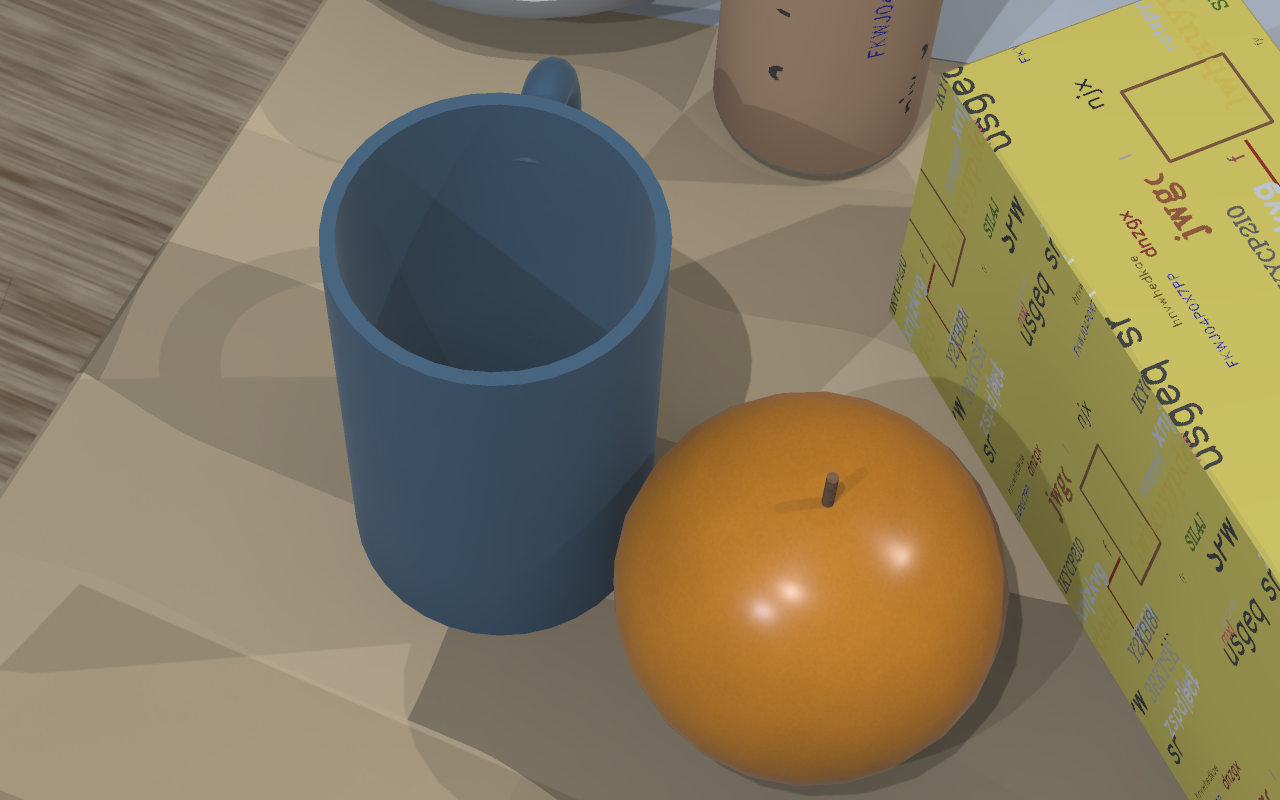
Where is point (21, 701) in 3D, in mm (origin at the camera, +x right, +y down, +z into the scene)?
(-136, 66, 549)

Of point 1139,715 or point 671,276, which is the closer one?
point 1139,715

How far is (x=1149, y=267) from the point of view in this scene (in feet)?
1.649

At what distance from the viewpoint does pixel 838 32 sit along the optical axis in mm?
573

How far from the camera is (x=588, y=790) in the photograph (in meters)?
0.543

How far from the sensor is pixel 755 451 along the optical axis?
1.651 ft

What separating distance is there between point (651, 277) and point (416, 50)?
0.188m

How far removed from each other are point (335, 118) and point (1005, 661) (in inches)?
8.57

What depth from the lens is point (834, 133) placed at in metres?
0.607

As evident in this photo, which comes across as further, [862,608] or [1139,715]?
[1139,715]

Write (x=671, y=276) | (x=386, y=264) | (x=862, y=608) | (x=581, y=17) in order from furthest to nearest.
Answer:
(x=581, y=17) > (x=671, y=276) > (x=386, y=264) > (x=862, y=608)

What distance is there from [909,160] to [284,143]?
0.158 metres

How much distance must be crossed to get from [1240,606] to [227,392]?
24.2 centimetres

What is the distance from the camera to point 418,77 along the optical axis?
2.098 ft

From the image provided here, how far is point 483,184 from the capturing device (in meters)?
0.522

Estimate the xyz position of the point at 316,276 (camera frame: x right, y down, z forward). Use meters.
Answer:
(-0.079, -0.030, 0.608)

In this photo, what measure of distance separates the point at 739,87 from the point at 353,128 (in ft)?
0.326

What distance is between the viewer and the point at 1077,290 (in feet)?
1.653

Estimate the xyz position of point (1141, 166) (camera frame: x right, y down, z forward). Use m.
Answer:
(0.104, -0.048, 0.515)

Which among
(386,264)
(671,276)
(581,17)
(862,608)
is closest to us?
(862,608)

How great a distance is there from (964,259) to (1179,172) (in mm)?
57

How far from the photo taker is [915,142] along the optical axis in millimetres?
634

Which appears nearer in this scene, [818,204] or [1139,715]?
[1139,715]
